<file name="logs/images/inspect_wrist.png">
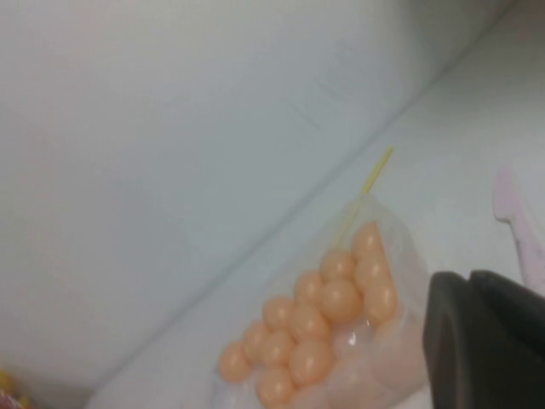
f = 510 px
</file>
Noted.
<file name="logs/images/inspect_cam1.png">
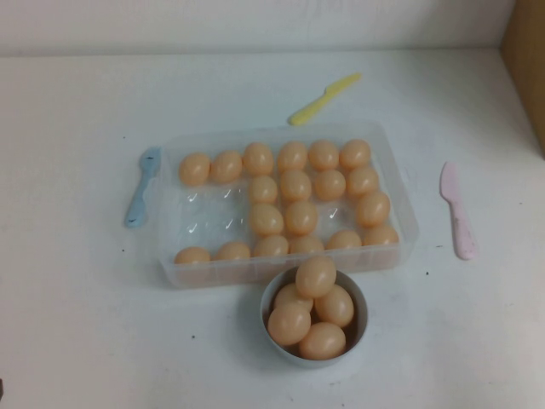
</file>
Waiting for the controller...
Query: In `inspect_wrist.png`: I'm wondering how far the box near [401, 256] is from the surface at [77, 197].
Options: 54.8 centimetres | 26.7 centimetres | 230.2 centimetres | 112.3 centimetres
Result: 54.8 centimetres
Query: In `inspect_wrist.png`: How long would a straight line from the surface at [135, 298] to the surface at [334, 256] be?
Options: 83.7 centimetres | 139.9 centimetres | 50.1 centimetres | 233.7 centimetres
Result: 50.1 centimetres
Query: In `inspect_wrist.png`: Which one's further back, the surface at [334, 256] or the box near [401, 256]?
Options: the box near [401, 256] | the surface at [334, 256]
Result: the surface at [334, 256]
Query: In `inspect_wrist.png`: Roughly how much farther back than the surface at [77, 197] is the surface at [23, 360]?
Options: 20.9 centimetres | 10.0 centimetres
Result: 20.9 centimetres
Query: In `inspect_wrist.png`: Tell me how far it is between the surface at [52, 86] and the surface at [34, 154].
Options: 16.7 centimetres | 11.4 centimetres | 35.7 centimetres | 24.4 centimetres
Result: 11.4 centimetres
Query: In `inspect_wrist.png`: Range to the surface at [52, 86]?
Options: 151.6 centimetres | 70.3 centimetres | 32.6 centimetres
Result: 70.3 centimetres
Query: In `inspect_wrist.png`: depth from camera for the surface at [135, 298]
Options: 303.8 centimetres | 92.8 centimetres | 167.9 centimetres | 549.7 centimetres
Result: 92.8 centimetres
